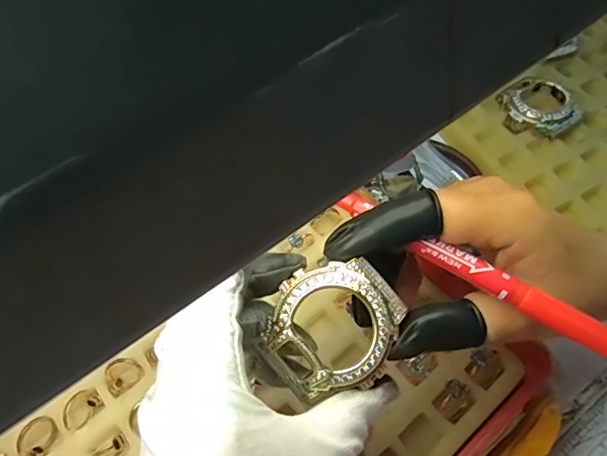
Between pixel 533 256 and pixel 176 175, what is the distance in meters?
0.404

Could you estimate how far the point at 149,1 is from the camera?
48.1 centimetres

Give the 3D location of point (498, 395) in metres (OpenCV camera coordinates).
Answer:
(0.100, 0.086, 0.252)

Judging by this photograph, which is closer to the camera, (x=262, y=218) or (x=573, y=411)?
(x=573, y=411)

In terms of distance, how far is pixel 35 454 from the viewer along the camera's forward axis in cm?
25.0

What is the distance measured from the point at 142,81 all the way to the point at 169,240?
0.168m

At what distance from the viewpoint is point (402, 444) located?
242mm

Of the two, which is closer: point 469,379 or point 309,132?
point 469,379

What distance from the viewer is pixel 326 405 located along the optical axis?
0.568 feet

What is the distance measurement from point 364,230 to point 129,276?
0.367 metres

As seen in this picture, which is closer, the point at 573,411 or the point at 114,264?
the point at 573,411

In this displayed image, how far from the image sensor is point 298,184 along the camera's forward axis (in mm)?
525

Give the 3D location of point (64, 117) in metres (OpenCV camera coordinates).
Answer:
(-0.239, -0.110, 0.479)

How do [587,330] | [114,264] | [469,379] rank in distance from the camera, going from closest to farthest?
[587,330]
[469,379]
[114,264]

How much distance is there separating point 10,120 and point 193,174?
0.590ft

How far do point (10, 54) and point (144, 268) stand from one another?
9.40 inches

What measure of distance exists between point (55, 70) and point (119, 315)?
250 mm

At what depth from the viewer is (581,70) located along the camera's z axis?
389mm

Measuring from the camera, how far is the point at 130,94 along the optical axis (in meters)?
0.501

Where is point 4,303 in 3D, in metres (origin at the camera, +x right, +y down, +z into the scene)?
(-0.258, 0.065, 0.411)

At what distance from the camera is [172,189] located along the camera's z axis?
51.8 centimetres

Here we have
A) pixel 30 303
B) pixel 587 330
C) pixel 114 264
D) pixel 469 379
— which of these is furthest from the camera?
pixel 114 264

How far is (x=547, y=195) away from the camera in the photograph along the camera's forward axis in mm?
332
